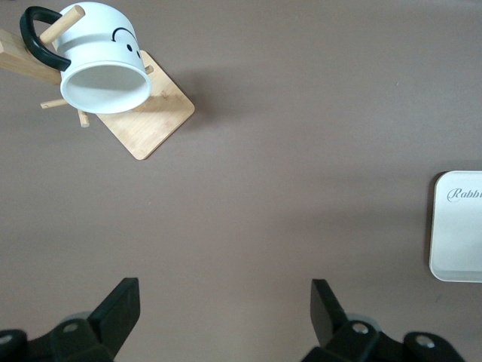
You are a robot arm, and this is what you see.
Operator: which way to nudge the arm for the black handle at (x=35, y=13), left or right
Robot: left
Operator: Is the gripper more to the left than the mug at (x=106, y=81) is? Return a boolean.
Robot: false
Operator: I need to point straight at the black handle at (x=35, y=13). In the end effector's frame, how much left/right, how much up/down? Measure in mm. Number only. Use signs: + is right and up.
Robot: -196, 220
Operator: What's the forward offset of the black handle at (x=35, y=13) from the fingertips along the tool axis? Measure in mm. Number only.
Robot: 143
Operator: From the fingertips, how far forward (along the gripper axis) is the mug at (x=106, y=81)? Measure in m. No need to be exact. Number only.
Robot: 0.20
